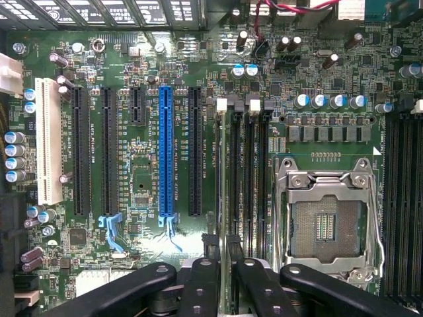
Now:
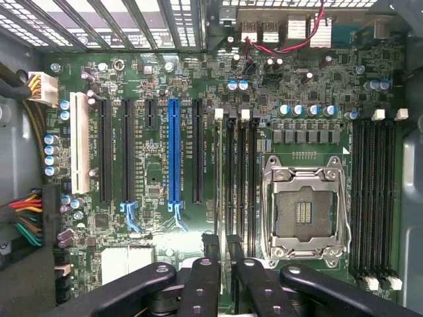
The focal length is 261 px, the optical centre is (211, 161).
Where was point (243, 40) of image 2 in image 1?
[252, 13]
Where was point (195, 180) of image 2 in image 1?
[193, 187]
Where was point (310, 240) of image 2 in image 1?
[333, 261]
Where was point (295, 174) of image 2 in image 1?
[315, 179]
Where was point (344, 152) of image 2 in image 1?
[375, 153]
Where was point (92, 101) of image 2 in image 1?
[64, 89]
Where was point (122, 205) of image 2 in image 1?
[101, 218]
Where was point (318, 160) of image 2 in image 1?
[343, 163]
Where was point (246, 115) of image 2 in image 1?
[255, 107]
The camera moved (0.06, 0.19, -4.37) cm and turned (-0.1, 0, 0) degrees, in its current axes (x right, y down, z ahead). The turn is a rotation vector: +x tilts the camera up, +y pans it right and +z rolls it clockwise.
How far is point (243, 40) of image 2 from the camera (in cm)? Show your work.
In image 1: (252, 13)
Lens distortion: small
Corrected for the turn = (252, 13) rotated by (0.1, 0, 0) degrees = (252, 12)
Parallax in y = 12 - 40 = -28 px
Pixels from centre = 12 - 161 = -149 px
Depth = (focal length · move down - pixels from centre · move ahead) / parallax = (261 · 0.19 - (-149) · (-4.37)) / (-28) = (49.59 - 651.13) / (-28) = -601.54 / (-28) = 21.5 cm
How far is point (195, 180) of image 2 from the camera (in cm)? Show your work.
In image 1: (193, 187)
Lens distortion: small
Corrected for the turn = (193, 187) rotated by (0.1, 0, 0) degrees = (193, 187)
Parallax in y = 187 - 180 = 7 px, too small to triangulate
Depth ≈ 23.1 cm
